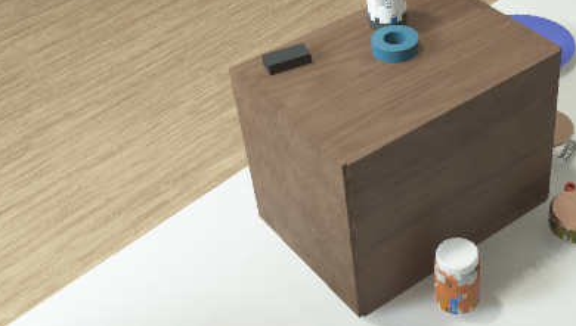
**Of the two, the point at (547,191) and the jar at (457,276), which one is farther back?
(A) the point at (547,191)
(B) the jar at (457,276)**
(A) the point at (547,191)

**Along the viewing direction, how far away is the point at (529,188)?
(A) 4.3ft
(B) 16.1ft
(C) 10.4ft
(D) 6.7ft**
(A) 4.3ft

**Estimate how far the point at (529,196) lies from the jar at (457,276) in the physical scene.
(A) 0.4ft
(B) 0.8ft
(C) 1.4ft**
(B) 0.8ft

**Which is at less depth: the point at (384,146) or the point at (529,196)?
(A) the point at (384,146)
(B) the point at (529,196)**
(A) the point at (384,146)

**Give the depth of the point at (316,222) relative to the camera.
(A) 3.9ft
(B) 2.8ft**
(A) 3.9ft

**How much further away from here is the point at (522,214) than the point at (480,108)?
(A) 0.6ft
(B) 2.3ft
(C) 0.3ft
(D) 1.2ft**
(A) 0.6ft

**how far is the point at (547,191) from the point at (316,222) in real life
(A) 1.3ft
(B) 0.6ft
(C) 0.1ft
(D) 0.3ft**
(A) 1.3ft

